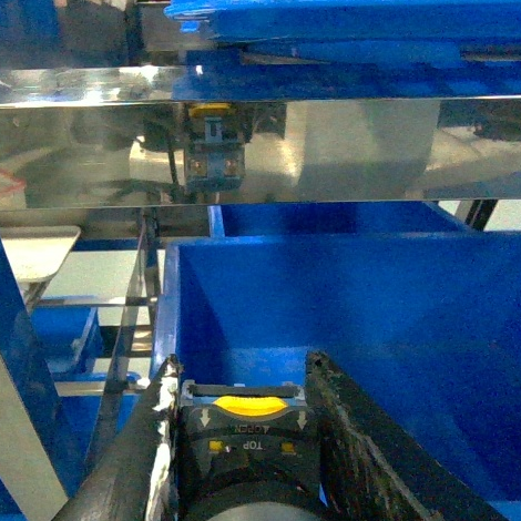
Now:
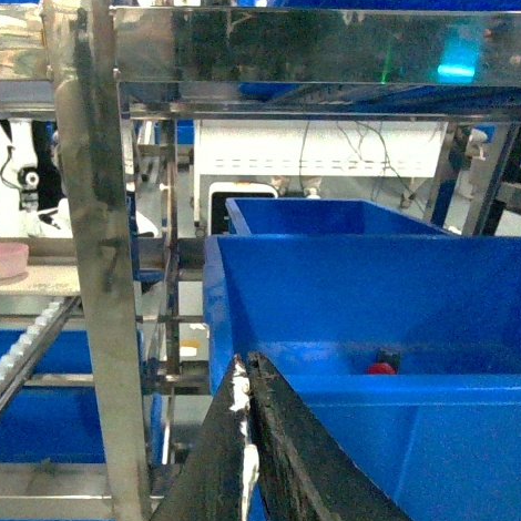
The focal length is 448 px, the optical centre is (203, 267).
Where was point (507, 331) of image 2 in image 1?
[506, 332]
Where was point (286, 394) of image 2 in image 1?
on the gripper
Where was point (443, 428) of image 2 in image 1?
out of view
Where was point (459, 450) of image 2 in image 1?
out of view
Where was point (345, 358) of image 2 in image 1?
hidden
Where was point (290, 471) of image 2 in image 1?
on the gripper
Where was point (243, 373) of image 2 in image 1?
on the gripper
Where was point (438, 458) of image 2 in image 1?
out of view
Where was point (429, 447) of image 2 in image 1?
out of view
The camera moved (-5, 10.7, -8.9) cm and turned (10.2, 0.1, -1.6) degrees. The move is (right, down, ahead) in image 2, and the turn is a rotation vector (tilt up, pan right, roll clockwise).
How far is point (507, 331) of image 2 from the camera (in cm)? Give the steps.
In image 1: (506, 332)
Lens distortion: small
Without the rotation = (506, 332) rotated by (-10.2, -0.1, 1.6) degrees = (515, 425)
Disparity in y = 425 - 331 = 94 px
Pixels from centre = 425 - 267 = 158 px
Depth = (focal length * move down - pixels from centre * move ahead) / disparity = (448 * 10.7 - 158 * (-8.9)) / 94 = (4793.6 - (-1406.2)) / 94 = 6199.8 / 94 = 66.0 cm
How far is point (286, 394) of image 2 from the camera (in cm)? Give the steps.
In image 1: it moves with the camera, so can't triangulate
Depth ≈ 8.2 cm
